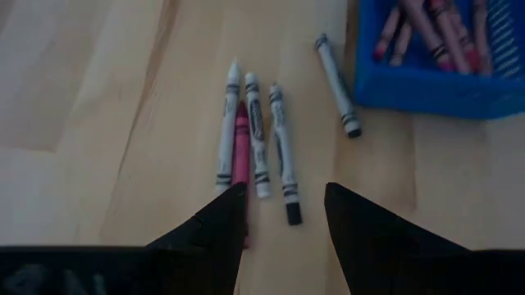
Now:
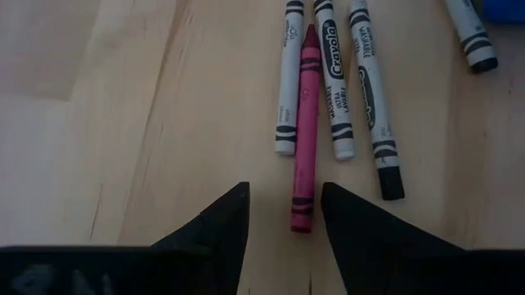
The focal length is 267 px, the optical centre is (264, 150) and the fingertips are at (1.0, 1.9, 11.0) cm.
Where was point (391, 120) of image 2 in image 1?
[294, 169]
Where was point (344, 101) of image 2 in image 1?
[263, 156]
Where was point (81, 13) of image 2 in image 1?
[68, 82]
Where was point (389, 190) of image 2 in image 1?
[292, 219]
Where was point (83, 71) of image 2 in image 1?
[66, 129]
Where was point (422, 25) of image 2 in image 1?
[317, 104]
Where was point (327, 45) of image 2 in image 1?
[253, 117]
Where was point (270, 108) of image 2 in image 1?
[211, 162]
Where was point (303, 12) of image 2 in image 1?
[238, 93]
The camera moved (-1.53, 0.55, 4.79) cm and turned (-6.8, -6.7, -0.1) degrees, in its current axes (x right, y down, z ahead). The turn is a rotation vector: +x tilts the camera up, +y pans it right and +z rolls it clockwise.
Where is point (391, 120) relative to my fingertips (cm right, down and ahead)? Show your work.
In image 1: (294, 169)
Lens distortion: small
With the camera's turn undone = (294, 169) rotated by (6.8, 6.7, 0.1) degrees = (326, 137)
Disparity in x = 326 − 391 = -65 px
Pixels from centre = 326 − 264 = 62 px
Depth = (focal length × move right − pixels from centre × move ahead) ÷ disparity = (267 × (-1.53) − 62 × 4.79) ÷ (-65) = (-408.51 − 296.98) ÷ (-65) = -705.49 ÷ (-65) = 10.9 cm
Right of the camera = (x − centre x) × depth ÷ focal length = (391 − 264) × 10.9 ÷ 267 = 5.2 cm
Down from the camera = (y − centre y) × depth ÷ focal length = (120 − 150) × 10.9 ÷ 267 = -1.2 cm
Offset = (right, down, depth) − fingertips = (5.2, -1.2, 10.9) − (1.0, 1.9, 11.0) = (4.2, -3.1, -0.1) cm
Would closing now pinch that exact spot? no
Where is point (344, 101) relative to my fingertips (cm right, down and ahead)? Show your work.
In image 1: (263, 156)
Lens distortion: small
With the camera's turn undone = (263, 156) rotated by (6.8, 6.7, 0.1) degrees = (294, 124)
Disparity in x = 294 − 344 = -50 px
Pixels from centre = 294 − 264 = 30 px
Depth = (focal length × move right − pixels from centre × move ahead) ÷ disparity = (267 × (-1.53) − 30 × 4.79) ÷ (-50) = (-408.51 − 143.7) ÷ (-50) = -552.21 ÷ (-50) = 11.0 cm
Right of the camera = (x − centre x) × depth ÷ focal length = (344 − 264) × 11.0 ÷ 267 = 3.3 cm
Down from the camera = (y − centre y) × depth ÷ focal length = (101 − 150) × 11.0 ÷ 267 = -2.0 cm
Offset = (right, down, depth) − fingertips = (3.3, -2.0, 11.0) − (1.0, 1.9, 11.0) = (2.3, -3.9, 0.0) cm
Would closing now pinch that exact spot? no
